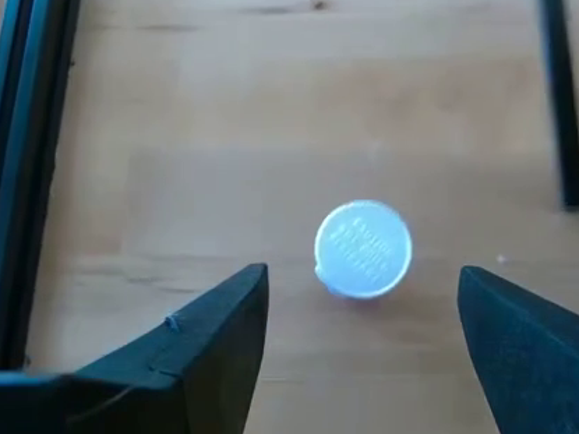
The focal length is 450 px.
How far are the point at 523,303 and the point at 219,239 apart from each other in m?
0.146

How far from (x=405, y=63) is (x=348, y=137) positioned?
4.6cm

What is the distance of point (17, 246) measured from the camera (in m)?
0.201

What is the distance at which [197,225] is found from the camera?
208 millimetres

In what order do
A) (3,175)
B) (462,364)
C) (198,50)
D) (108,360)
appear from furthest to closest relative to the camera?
(198,50) > (3,175) > (462,364) > (108,360)

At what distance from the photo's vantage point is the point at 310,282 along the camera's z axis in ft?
0.642

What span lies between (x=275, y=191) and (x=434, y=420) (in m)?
0.117

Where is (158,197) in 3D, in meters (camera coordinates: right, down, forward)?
(-0.059, -0.009, 0.212)

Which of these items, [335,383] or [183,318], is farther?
[335,383]

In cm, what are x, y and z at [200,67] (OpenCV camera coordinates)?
(-4.3, -7.3, 22.3)

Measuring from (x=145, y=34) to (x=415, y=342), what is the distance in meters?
0.194

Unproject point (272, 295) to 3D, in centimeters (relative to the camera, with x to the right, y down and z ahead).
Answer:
(-0.7, 3.4, 19.7)

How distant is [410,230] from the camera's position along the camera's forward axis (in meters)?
0.193

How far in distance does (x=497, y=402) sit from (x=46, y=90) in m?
0.223

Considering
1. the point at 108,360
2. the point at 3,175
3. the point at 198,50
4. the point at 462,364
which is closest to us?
the point at 108,360

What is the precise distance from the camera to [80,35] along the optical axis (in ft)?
0.762

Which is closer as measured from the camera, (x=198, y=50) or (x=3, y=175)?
(x=3, y=175)

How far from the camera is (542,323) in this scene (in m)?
0.072

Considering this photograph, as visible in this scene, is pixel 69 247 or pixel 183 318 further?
pixel 69 247

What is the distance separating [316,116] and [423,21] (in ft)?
0.233

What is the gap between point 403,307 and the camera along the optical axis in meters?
0.188

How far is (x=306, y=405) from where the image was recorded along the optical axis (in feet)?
0.613

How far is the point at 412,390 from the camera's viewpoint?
182 mm
